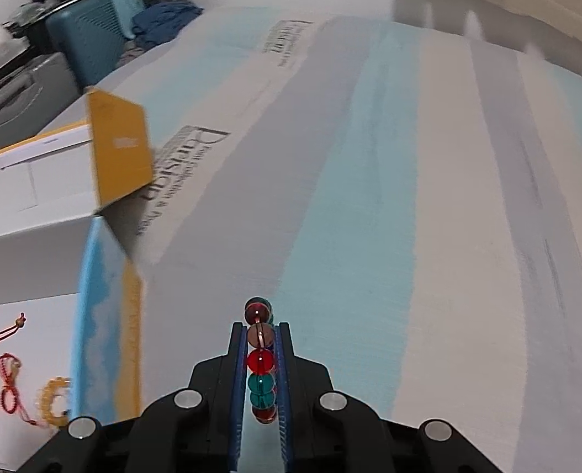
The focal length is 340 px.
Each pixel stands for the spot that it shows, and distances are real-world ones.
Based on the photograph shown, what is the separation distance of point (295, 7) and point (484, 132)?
2.604ft

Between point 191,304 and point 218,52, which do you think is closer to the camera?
point 191,304

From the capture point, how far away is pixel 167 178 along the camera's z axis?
19.63 inches

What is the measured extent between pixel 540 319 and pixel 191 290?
1.370 feet

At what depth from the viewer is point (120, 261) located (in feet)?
1.030

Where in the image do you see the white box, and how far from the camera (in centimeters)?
[55, 311], 34.2 centimeters

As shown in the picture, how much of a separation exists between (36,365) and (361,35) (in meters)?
1.034

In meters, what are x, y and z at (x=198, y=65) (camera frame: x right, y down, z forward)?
(-0.234, -0.453, 0.789)

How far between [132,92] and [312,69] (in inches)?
17.43

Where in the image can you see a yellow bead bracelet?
[55, 399]

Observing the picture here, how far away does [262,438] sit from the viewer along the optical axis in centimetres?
26.4

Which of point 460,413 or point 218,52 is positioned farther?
point 218,52

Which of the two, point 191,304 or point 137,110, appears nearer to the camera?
point 191,304

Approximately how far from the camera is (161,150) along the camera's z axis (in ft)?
1.812

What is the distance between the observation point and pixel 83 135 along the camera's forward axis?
455 millimetres

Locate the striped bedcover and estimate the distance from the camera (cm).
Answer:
(419, 277), 36.9 cm

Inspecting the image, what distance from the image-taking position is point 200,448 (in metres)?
0.059

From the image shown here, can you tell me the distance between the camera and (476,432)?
0.251 metres

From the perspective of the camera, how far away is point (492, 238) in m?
0.405

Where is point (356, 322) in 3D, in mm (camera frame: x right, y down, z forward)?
(68, 86, 335)
